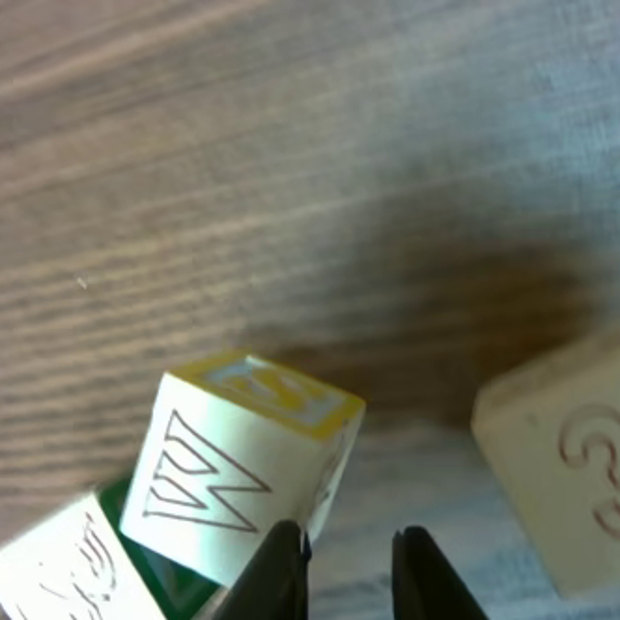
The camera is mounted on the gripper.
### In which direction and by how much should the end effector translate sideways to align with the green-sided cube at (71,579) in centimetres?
Left: 5.4 centimeters

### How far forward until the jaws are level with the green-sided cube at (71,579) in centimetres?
Around 1.0 centimeters

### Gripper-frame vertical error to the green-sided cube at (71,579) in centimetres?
Down: 1.6 centimeters

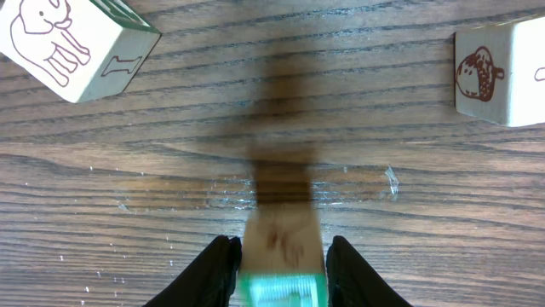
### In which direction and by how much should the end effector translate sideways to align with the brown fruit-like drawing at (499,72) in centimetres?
Right: 7.1 centimeters

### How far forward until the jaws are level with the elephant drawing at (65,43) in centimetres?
Around 1.6 centimeters

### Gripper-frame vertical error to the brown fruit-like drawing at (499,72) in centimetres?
Up: 5.8 centimeters

